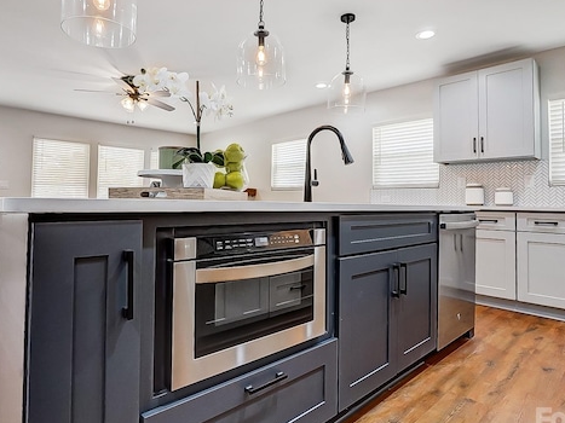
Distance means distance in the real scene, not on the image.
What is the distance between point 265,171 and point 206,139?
6.72 ft

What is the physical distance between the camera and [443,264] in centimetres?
224

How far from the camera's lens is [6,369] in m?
0.87

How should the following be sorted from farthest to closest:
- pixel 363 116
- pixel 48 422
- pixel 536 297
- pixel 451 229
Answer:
pixel 363 116 > pixel 536 297 > pixel 451 229 > pixel 48 422

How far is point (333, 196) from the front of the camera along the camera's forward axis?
5.90 metres

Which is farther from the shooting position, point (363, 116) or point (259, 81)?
point (363, 116)

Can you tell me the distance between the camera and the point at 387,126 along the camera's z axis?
5.20 metres

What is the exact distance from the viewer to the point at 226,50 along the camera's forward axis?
13.2ft

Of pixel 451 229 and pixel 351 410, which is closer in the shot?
pixel 351 410

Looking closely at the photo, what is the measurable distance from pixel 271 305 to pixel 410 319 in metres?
1.01

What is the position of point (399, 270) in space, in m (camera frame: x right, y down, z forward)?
(0.56, 0.28, 1.82)

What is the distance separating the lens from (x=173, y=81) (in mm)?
1637

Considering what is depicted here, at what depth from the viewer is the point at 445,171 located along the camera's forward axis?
4.61m

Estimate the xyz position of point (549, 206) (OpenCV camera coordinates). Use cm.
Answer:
(263, -5, 381)

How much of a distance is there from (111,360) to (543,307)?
3.83 meters

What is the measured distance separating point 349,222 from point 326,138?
465cm

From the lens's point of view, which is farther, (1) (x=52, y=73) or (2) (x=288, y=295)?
(1) (x=52, y=73)

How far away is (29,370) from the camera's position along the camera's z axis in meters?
0.71

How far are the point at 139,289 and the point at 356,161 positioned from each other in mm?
4986

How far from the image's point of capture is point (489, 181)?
4.23 metres

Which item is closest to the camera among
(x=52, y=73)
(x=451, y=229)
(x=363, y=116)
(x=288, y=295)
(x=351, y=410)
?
(x=288, y=295)

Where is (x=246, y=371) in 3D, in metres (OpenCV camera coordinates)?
(-0.11, 0.49, 1.14)

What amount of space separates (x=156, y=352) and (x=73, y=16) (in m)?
1.68
